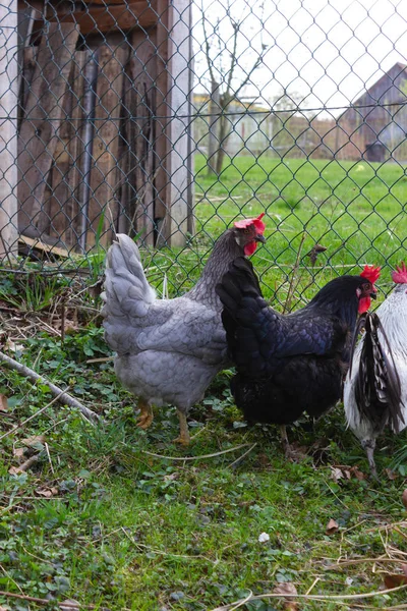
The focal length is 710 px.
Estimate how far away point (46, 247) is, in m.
5.410
